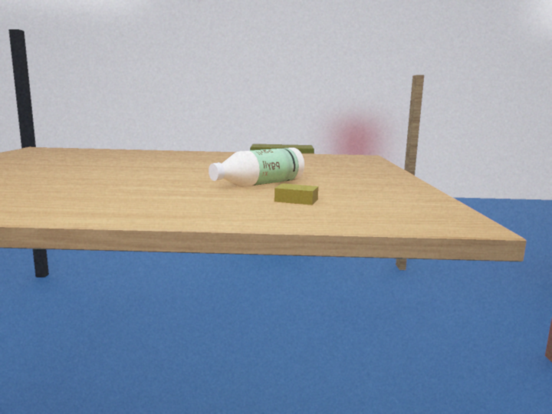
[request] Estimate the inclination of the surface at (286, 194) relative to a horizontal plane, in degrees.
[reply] 90 deg
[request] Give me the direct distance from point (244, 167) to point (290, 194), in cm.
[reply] 12.9 centimeters
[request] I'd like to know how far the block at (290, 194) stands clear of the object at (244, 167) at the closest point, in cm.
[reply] 7.6 centimeters
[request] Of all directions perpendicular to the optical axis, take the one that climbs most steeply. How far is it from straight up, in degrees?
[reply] 13 deg
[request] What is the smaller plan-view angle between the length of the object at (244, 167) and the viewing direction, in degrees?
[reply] 49 deg
